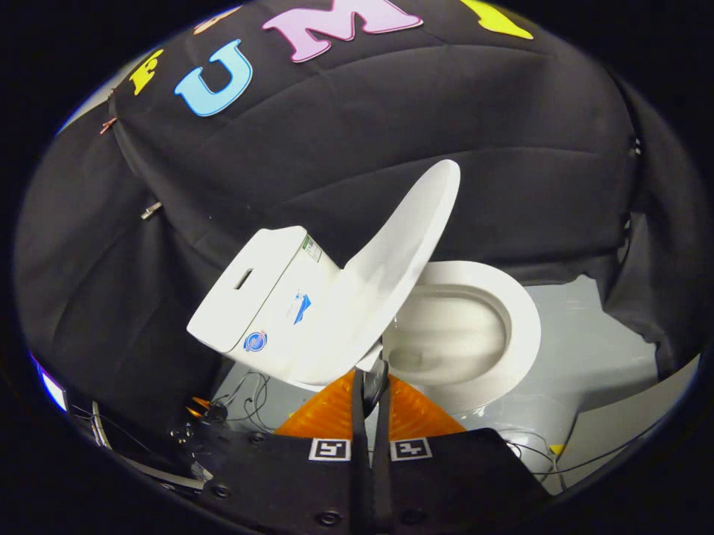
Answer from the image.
Please determine whether pixel (x=321, y=140) is closer to the camera than pixel (x=477, y=109). True or false? Answer: False.
Measure the straight-line distance from pixel (x=480, y=169) to pixel (x=326, y=273). Reply in plain English. Answer: Close to 20.2 inches.
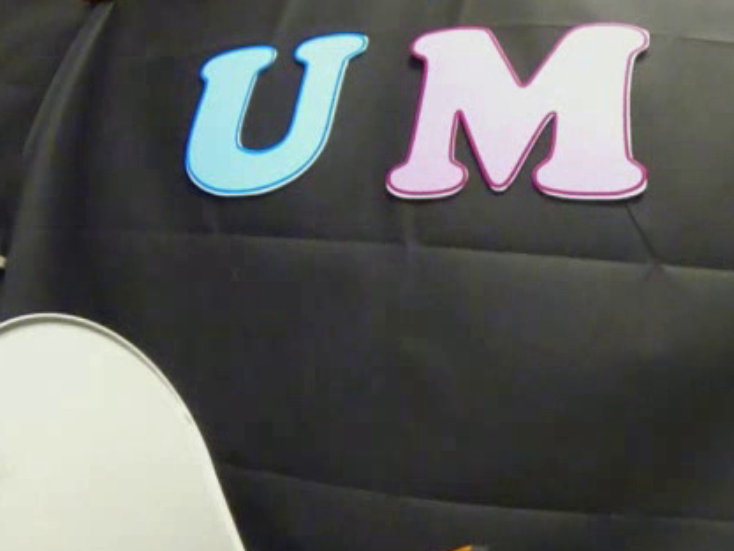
Please determine whether pixel (x=337, y=456) is closer to the camera than pixel (x=268, y=124). True or false? Answer: True.
Measure the straight-line distance from pixel (x=648, y=506) to pixel (x=301, y=432). Reply in plain English. Answer: Close to 19.4 inches.
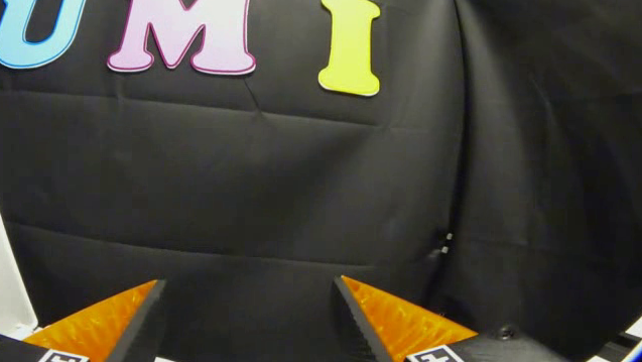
Measure the straight-line distance from pixel (x=235, y=58) to pixel (x=109, y=142). Reply in plain English. Answer: Close to 15.0 inches.
